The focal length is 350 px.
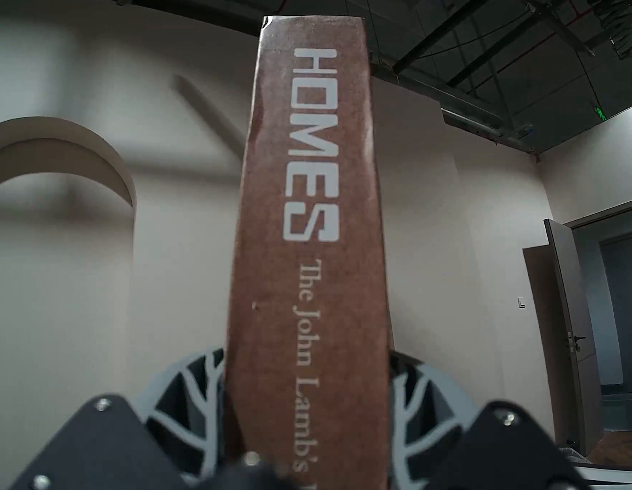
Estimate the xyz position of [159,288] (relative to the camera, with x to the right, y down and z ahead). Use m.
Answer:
(-0.630, 0.178, 1.370)

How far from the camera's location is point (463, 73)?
3509 mm

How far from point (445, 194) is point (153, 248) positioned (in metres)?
1.921

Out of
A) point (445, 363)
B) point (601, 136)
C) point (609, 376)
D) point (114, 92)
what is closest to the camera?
point (114, 92)

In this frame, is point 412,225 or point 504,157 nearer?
point 412,225

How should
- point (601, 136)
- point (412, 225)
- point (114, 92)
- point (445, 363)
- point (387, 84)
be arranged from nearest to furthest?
1. point (114, 92)
2. point (445, 363)
3. point (412, 225)
4. point (387, 84)
5. point (601, 136)

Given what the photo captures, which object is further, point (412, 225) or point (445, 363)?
point (412, 225)

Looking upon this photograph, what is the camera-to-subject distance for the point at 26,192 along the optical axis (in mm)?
1370

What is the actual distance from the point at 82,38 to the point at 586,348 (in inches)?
164.47

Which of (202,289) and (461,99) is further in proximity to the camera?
(461,99)

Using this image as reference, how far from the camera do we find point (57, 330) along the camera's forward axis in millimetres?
1295

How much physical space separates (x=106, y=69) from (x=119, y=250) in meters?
0.865

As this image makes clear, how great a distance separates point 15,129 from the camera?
1.299 meters

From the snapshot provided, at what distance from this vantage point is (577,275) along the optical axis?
3.043 m

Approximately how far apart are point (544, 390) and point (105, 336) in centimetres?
321.9

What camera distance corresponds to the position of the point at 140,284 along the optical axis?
1.340m

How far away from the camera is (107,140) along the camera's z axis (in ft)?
4.686

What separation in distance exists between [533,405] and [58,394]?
3.177 metres

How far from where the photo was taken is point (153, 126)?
1549mm

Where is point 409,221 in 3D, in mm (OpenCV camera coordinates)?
(583, -143, 2176)

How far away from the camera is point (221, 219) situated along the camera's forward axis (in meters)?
1.584

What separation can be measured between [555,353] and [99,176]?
3.662 m

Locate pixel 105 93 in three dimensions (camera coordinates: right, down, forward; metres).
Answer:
(-0.960, -0.699, 1.477)
